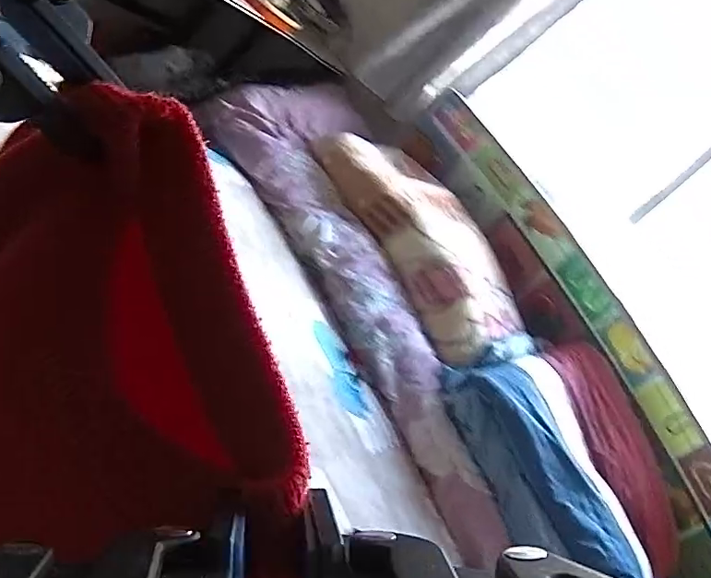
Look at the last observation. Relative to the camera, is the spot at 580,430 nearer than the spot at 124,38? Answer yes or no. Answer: Yes.
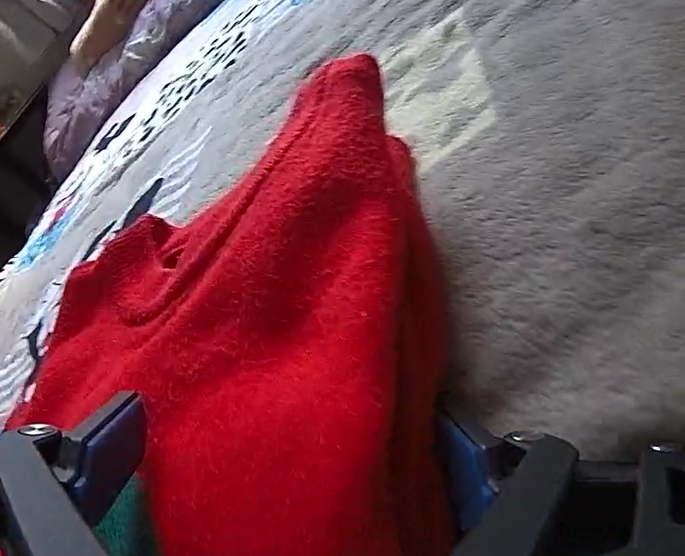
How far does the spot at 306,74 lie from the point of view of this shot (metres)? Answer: 0.39 m.
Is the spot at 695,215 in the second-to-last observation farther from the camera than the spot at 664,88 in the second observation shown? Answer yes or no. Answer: Yes.
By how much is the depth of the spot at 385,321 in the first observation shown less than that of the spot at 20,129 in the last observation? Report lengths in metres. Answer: 0.56 m.
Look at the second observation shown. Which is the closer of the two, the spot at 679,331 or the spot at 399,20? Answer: The spot at 679,331.
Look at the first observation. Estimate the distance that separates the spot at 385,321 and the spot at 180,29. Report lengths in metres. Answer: 1.45 m.
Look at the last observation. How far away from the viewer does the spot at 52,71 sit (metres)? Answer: 1.71 m.
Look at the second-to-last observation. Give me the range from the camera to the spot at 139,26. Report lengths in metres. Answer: 2.06 m.
